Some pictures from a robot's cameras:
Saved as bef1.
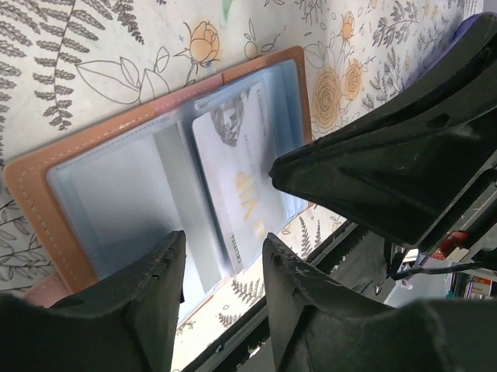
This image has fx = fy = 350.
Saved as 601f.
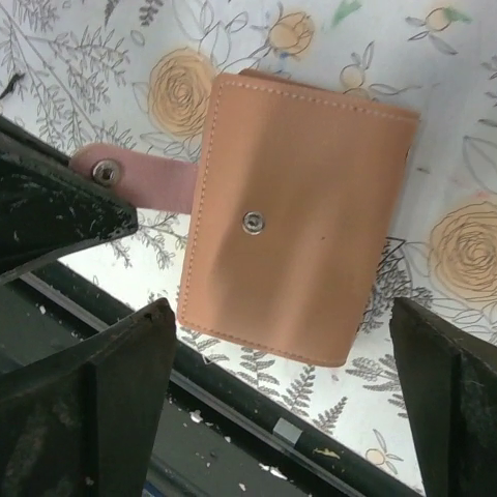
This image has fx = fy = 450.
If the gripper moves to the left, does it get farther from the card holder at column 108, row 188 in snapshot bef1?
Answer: no
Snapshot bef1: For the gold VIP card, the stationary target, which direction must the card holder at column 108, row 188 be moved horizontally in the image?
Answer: right
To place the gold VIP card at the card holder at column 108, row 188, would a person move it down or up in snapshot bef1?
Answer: down
